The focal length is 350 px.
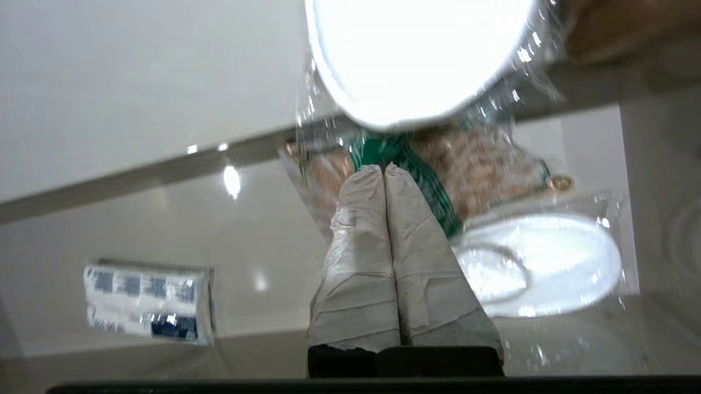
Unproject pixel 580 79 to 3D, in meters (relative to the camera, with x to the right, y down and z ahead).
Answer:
(0.245, -0.128, 0.377)

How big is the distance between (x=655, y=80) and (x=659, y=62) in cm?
1.6

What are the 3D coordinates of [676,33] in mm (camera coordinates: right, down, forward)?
(246, -125, 266)

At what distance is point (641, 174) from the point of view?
363 mm

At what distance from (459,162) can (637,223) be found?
0.705ft

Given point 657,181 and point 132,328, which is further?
point 132,328

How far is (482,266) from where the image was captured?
1.322 ft

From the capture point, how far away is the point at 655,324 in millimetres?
360

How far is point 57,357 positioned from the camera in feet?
1.877

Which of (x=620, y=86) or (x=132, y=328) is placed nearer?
(x=620, y=86)

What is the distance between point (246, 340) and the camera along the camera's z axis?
51.1cm

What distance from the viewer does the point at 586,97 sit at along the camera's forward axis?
0.383 meters

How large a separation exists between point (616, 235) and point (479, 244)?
0.511 ft

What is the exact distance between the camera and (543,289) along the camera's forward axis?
0.400 m

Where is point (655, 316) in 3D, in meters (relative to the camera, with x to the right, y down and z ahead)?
(0.318, 0.126, 0.367)

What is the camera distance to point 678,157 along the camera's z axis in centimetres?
30.6

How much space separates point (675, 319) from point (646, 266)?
0.056m

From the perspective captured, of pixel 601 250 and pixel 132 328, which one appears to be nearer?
pixel 601 250

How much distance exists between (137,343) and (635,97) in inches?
28.59

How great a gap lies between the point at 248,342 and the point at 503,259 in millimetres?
369

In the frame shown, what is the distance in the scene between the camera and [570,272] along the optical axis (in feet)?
1.295
